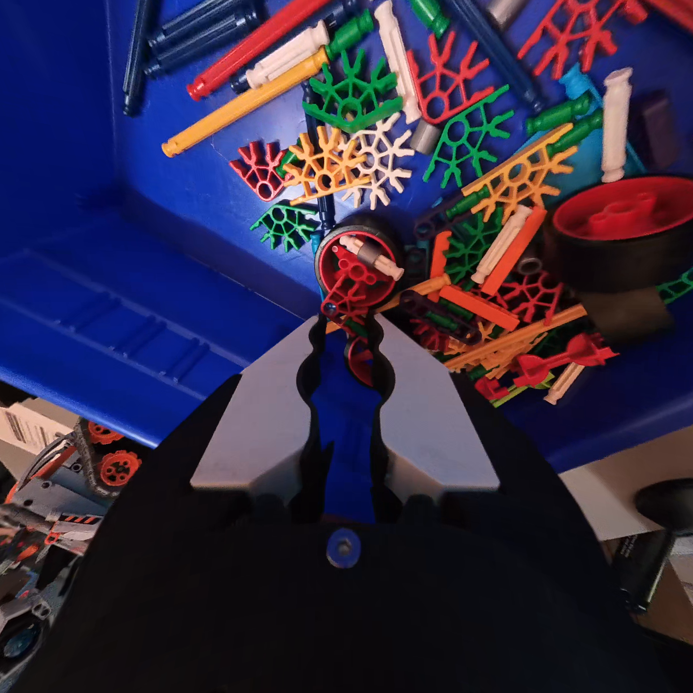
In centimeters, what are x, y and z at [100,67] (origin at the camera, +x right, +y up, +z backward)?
(-10.3, 11.7, -12.2)

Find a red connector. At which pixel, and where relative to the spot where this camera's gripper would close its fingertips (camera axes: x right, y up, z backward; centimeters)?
[347,300], offset (0.0, 0.7, 1.2)

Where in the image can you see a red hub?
[618,232]

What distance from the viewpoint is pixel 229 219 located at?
157 mm

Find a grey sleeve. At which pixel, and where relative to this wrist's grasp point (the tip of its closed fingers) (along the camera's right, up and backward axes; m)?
(369, 257), offset (0.010, 0.024, 0.022)

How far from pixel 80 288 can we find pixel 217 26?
0.123m

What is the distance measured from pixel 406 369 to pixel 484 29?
10.9 cm

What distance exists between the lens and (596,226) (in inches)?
3.85

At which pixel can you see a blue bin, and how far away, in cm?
(112,262), 15.2 cm

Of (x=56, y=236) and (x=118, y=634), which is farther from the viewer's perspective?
(x=56, y=236)

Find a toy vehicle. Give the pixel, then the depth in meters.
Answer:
(56, 487), 0.271 meters

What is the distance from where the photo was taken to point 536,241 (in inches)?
4.84

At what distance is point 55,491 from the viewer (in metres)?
0.269

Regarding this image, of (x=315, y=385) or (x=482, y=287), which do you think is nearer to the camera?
(x=315, y=385)

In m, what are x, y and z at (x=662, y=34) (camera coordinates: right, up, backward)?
(0.095, 0.094, -0.087)

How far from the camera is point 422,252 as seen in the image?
0.449 ft

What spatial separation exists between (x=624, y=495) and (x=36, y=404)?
0.641 meters

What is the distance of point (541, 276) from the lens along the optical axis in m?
0.125

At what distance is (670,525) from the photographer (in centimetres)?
22.9

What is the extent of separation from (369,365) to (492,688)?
0.136 meters

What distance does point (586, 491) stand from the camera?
0.776 ft

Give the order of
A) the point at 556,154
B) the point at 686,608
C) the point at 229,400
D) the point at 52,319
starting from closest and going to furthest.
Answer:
1. the point at 229,400
2. the point at 556,154
3. the point at 52,319
4. the point at 686,608
